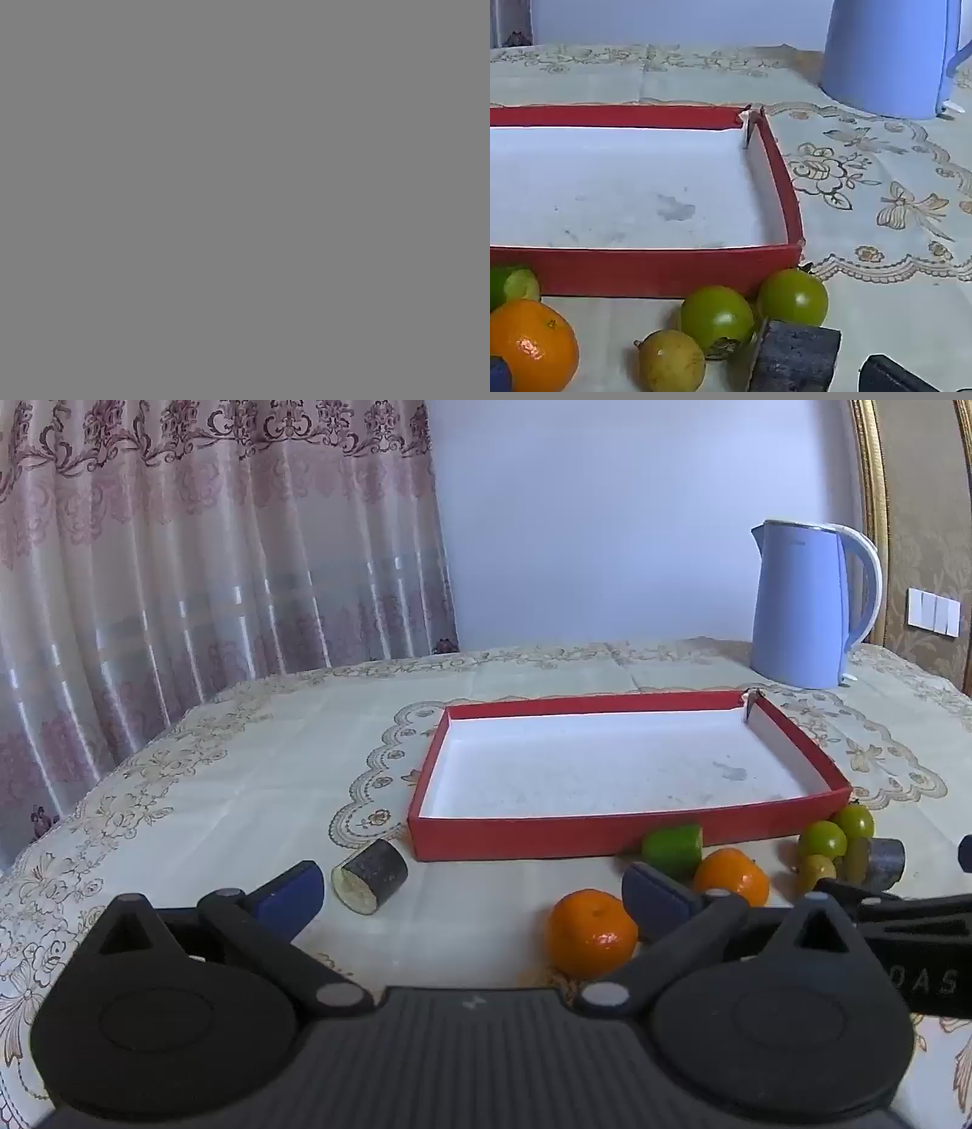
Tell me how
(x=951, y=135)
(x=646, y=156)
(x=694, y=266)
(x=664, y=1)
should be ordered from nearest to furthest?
1. (x=694, y=266)
2. (x=646, y=156)
3. (x=951, y=135)
4. (x=664, y=1)

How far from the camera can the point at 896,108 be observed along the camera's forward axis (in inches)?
21.69

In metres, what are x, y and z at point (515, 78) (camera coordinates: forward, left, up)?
(0.572, 0.244, 0.137)

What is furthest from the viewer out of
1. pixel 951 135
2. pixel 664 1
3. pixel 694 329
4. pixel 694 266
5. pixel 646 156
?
pixel 664 1

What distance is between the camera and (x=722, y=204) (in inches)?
14.15

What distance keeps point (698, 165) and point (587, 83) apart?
0.231 m

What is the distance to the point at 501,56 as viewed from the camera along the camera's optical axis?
0.648m

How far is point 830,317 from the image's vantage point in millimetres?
273

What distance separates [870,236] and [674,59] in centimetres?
40.8

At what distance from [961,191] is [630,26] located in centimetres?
104.4

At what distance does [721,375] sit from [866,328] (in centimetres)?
8.4

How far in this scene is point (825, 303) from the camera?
0.250m

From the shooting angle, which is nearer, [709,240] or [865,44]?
[709,240]

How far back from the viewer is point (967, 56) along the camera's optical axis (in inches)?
20.37

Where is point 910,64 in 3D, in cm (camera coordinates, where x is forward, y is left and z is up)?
(53.1, -18.9, 13.8)

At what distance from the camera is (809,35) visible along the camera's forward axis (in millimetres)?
1160

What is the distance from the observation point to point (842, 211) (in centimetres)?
36.9

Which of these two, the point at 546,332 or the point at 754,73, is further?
the point at 754,73

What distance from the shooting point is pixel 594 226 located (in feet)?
1.065

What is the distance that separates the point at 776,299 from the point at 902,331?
2.96 inches

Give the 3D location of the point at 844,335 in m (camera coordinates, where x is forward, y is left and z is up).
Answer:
(0.262, -0.058, -0.069)

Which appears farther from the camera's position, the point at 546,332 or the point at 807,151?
the point at 807,151

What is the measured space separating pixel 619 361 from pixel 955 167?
34.2 centimetres
